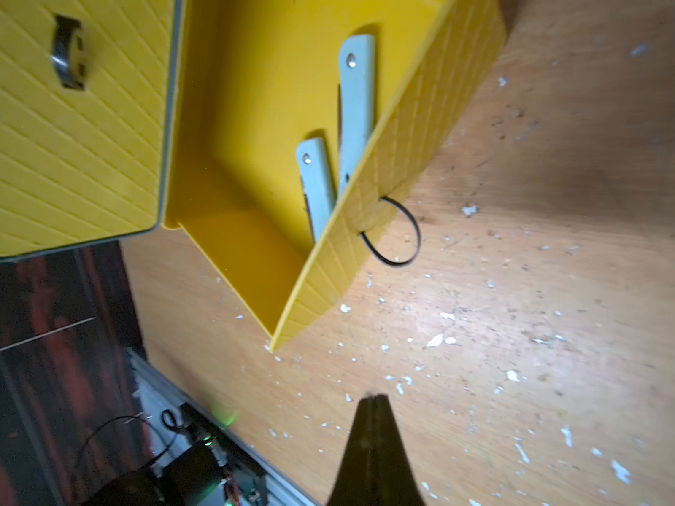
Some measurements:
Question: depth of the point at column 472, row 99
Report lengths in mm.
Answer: 133 mm

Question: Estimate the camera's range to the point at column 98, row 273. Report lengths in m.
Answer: 0.557 m

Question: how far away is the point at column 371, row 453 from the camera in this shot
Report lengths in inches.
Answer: 2.7 in

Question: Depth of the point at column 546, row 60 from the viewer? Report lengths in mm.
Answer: 113 mm

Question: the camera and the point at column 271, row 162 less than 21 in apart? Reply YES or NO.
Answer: YES

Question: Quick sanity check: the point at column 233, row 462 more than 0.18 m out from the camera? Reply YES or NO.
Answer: YES

